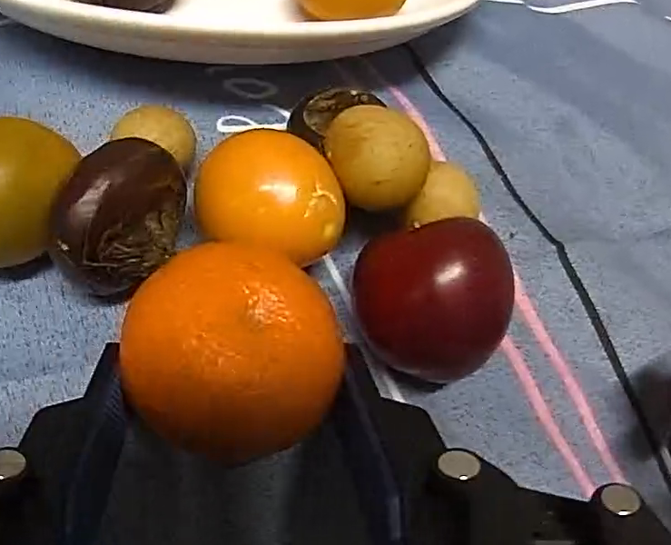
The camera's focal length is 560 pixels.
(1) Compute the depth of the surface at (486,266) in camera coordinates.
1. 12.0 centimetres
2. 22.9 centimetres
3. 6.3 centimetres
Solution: 1
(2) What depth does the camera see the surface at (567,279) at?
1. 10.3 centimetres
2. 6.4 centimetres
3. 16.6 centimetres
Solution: 3
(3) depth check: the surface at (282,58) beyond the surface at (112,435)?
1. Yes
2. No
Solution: 1
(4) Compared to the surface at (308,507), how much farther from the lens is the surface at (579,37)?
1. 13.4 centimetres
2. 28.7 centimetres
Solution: 1
